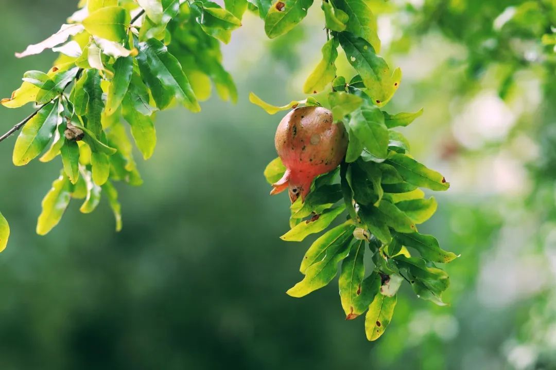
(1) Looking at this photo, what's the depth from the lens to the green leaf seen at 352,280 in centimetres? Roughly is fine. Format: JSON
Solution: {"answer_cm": 66}
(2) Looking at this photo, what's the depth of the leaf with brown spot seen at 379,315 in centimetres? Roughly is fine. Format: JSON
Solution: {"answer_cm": 65}
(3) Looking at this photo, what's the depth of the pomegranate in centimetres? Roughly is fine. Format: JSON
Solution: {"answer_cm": 63}
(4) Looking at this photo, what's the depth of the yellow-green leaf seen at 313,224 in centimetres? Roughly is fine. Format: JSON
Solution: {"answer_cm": 67}
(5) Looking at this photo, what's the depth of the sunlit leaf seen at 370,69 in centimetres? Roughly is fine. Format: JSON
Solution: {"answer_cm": 64}
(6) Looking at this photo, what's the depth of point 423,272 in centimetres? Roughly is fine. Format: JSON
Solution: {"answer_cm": 64}
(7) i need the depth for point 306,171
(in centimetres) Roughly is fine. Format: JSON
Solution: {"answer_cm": 64}
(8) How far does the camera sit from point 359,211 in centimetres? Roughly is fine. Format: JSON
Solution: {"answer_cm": 64}
